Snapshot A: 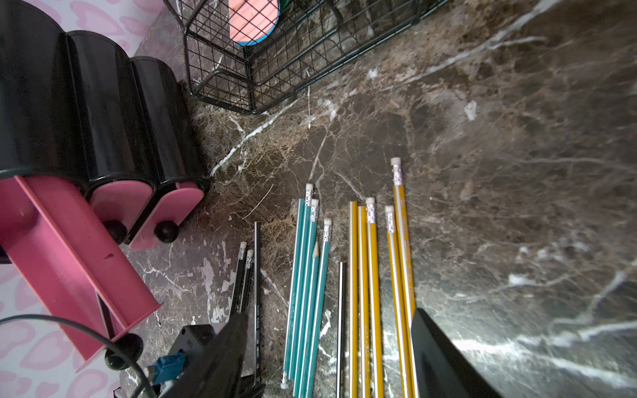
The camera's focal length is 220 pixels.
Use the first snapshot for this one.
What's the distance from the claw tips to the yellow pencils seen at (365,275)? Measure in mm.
95 mm
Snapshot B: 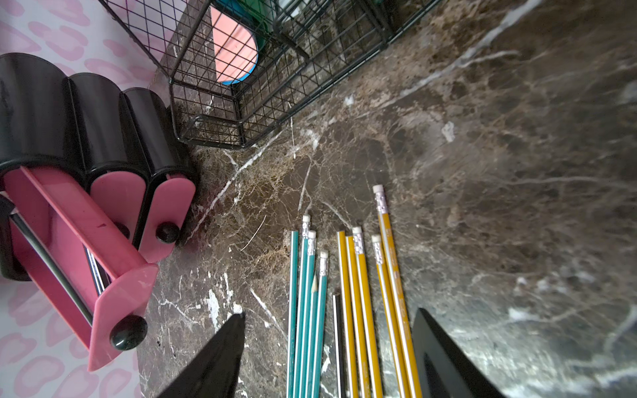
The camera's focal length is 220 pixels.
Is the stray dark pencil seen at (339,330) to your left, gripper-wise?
no
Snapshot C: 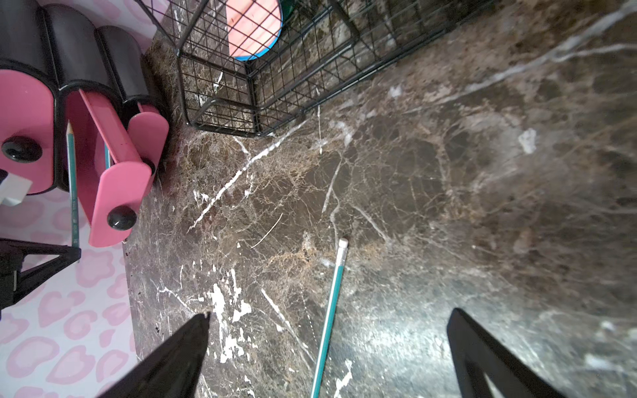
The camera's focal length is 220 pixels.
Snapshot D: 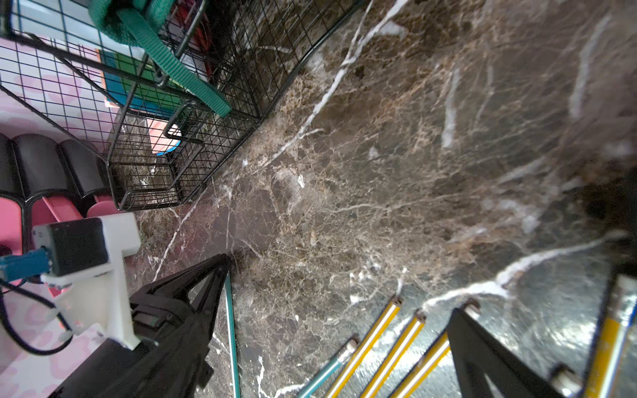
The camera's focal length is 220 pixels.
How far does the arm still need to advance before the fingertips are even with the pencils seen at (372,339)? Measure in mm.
45 mm
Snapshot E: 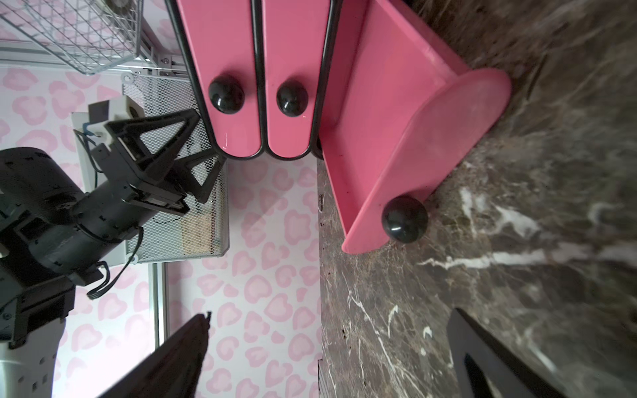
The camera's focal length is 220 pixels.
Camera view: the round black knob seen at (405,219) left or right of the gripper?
right
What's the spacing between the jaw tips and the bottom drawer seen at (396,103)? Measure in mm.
165 mm
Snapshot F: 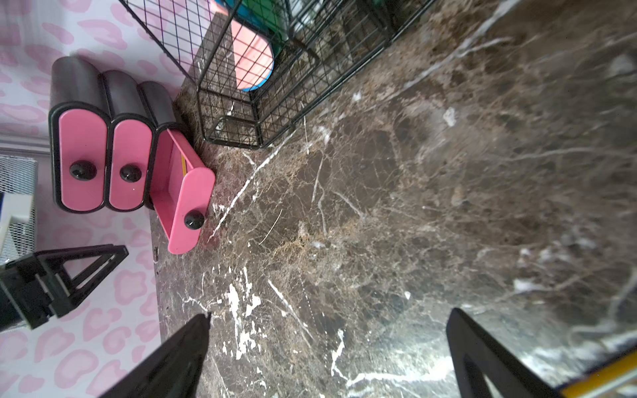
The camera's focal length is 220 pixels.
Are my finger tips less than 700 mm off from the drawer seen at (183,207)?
yes
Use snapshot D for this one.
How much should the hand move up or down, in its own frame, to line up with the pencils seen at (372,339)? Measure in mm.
down 74 mm
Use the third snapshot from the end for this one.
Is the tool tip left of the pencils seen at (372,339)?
yes
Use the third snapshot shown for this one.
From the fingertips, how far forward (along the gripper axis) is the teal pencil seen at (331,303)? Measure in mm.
69 mm
